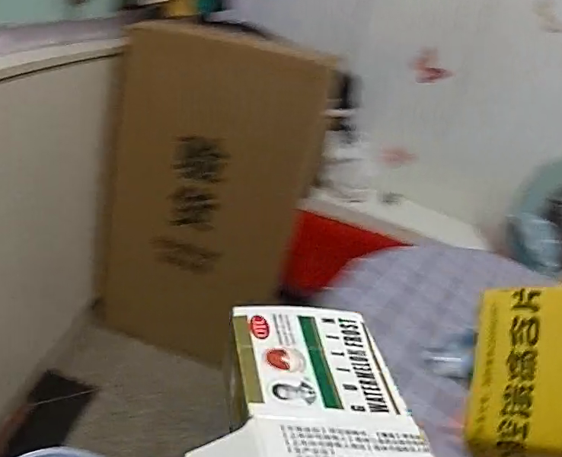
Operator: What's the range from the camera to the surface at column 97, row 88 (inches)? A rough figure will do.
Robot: The depth is 36 inches.
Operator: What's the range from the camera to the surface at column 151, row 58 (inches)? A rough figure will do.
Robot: The depth is 36 inches.
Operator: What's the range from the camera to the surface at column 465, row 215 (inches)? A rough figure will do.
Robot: The depth is 68 inches.
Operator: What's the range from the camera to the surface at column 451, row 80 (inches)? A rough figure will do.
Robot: The depth is 60 inches.
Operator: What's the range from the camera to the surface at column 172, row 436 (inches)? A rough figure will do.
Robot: The depth is 39 inches.
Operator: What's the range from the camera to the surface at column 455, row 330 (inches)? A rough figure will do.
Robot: The depth is 14 inches.
